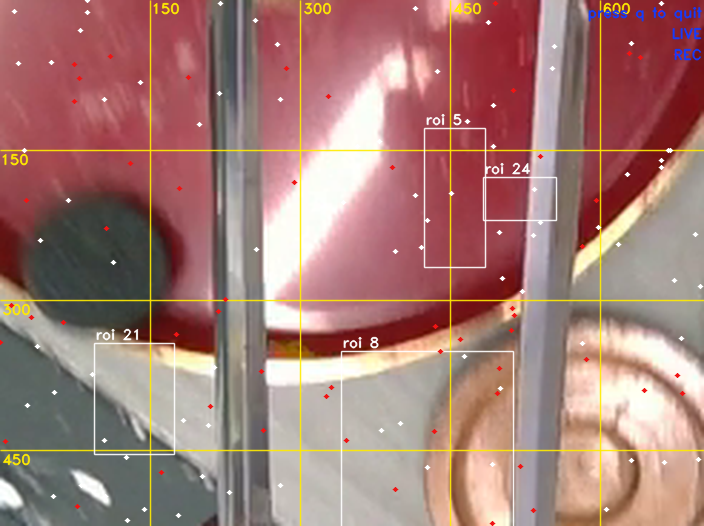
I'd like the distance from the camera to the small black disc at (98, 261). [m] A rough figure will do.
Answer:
0.36
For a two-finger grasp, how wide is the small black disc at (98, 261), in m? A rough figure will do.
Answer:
0.05
